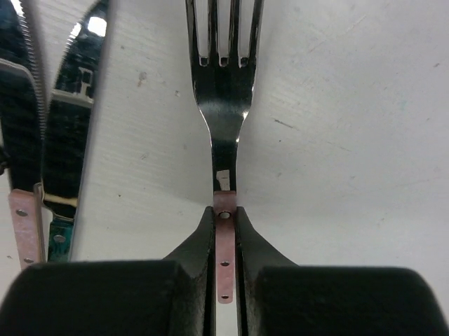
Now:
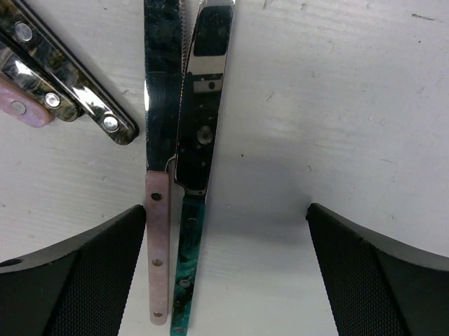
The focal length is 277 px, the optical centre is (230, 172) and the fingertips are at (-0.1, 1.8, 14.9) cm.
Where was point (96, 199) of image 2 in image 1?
out of view
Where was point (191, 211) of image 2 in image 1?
[58, 230]
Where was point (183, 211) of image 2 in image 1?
[51, 227]
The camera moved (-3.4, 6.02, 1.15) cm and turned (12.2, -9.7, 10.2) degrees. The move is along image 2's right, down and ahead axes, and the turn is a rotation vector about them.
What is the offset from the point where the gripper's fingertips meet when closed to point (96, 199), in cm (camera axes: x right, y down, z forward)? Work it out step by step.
Same point in image 1: out of view, so can't triangulate
Depth: about 14.9 cm
Right of the camera = (x - centre x) * depth / focal length = (96 - 230) * 14.9 / 277 = -7.2 cm
Down from the camera = (y - centre y) * depth / focal length = (199 - 172) * 14.9 / 277 = 1.5 cm
From the fingertips = (right, down, depth) - fingertips = (-7.2, 1.5, 14.9) - (-0.1, 1.8, 14.9) = (-7.1, -0.3, 0.0) cm
Between the fingers? no
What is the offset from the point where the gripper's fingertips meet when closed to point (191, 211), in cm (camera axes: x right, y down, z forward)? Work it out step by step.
Same point in image 1: (58, 230)
Lens distortion: small
With the camera's turn undone = (58, 230) rotated by (-12.2, 9.7, -10.2) degrees = (124, 314)
Disparity in y = 314 - 211 = 103 px
Pixels from centre = 314 - 172 = 142 px
Depth = (focal length * move down - pixels from centre * move ahead) / disparity = (277 * 6.02 - 142 * 1.15) / 103 = (1667.54 - 163.3) / 103 = 1504.24 / 103 = 14.6 cm
Right of the camera = (x - centre x) * depth / focal length = (191 - 230) * 14.6 / 277 = -2.1 cm
Down from the camera = (y - centre y) * depth / focal length = (211 - 172) * 14.6 / 277 = 2.1 cm
From the fingertips = (right, down, depth) - fingertips = (-2.1, 2.1, 14.6) - (-0.1, 1.8, 14.9) = (-2.0, 0.3, -0.3) cm
Between the fingers? yes
